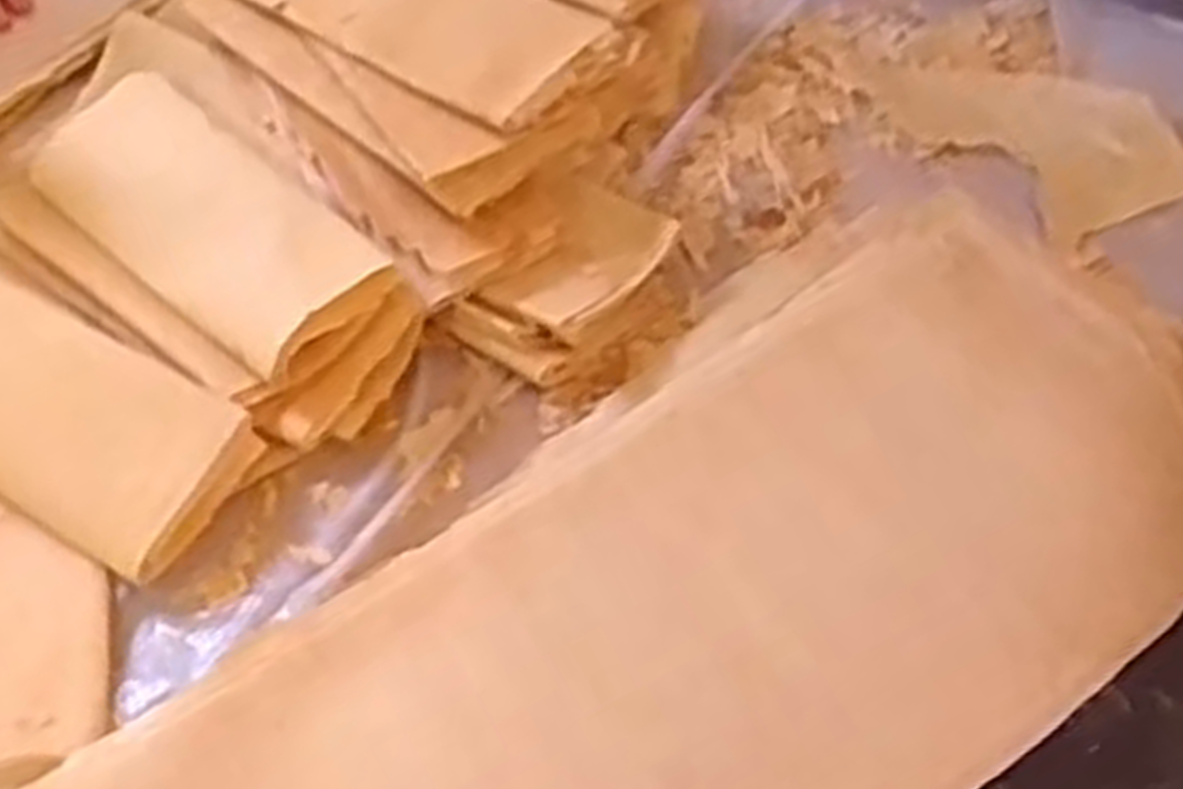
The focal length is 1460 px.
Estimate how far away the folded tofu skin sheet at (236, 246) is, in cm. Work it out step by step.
Edges: (71, 114), (340, 330)
Physical size ≈ 20.8 cm
Size in the image = √((340 − 71)² + (330 − 114)²) = 345 px
Depth = focal length × physical size ÷ size in the image = 1460 × 20.8 ÷ 345 = 88.0 cm
